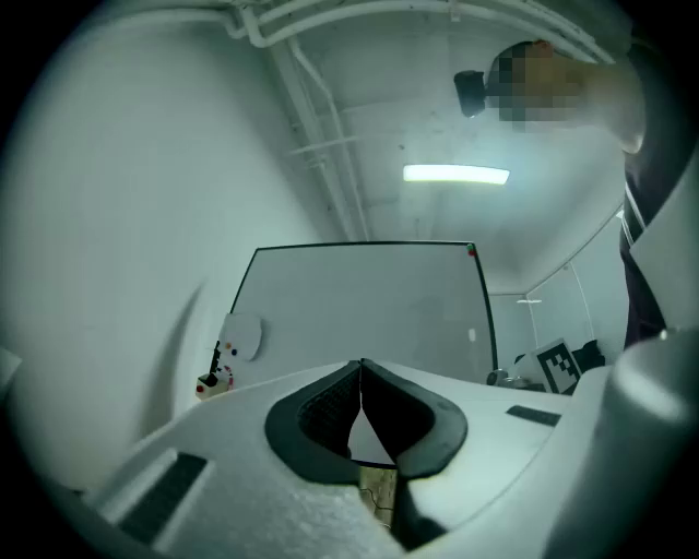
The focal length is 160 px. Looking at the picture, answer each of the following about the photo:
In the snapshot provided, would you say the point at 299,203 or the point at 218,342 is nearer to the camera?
the point at 218,342

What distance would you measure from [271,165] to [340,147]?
1110 mm

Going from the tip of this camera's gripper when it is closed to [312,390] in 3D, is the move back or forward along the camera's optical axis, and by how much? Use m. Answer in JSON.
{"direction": "back", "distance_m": 0.039}

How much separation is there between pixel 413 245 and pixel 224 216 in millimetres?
1339

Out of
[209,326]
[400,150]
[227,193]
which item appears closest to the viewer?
[209,326]

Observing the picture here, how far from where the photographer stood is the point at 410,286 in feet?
2.195

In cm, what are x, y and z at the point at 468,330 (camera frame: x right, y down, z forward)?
(43.7, 19.0, 53.8)

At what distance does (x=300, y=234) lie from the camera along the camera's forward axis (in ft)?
7.086

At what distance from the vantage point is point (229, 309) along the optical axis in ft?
3.498

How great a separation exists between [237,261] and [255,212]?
1.683ft

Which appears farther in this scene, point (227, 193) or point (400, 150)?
point (400, 150)

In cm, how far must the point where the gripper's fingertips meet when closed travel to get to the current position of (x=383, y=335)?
51.7

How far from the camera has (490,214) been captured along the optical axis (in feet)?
8.218

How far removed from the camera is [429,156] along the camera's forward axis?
2.074 metres

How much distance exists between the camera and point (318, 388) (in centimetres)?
7.4

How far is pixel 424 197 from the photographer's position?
264.3cm

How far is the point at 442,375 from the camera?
482 millimetres

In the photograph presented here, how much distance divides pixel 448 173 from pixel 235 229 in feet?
7.204

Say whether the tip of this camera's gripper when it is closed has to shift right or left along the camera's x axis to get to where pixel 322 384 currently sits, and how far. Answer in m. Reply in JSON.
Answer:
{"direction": "left", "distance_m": 0.024}

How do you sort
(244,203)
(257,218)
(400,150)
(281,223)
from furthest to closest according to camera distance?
(400,150)
(281,223)
(257,218)
(244,203)

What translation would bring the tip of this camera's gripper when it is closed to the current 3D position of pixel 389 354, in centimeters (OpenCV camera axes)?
(12.4, 21.3, 44.5)

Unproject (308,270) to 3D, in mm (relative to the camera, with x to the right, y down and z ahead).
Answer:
(-219, -50, 804)

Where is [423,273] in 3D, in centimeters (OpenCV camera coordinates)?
(30.7, -2.9, 68.6)

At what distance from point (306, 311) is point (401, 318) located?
0.397m

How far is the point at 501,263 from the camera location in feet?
10.766

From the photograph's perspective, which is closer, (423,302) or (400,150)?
(423,302)

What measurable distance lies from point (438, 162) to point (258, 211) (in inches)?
104.32
